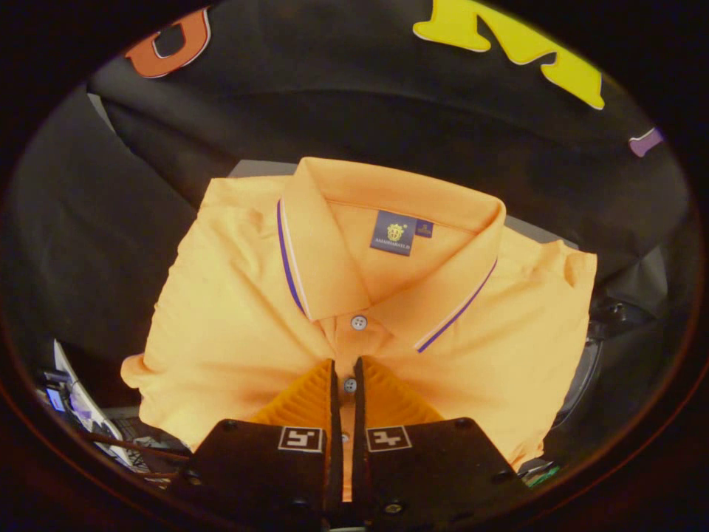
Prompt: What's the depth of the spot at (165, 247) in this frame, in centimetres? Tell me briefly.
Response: Seen from the camera, the spot at (165, 247) lies at a depth of 68.5 cm.

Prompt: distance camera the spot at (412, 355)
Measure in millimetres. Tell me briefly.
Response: The spot at (412, 355) has a depth from the camera of 129 mm.

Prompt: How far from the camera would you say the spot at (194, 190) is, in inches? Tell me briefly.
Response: The camera sees the spot at (194, 190) at a depth of 29.8 in.

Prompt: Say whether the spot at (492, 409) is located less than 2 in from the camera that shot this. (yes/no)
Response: No.

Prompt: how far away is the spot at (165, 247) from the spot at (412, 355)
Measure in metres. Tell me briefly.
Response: The spot at (165, 247) lies at a distance from the spot at (412, 355) of about 0.942 m.

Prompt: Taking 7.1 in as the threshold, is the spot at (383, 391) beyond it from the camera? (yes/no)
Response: No.

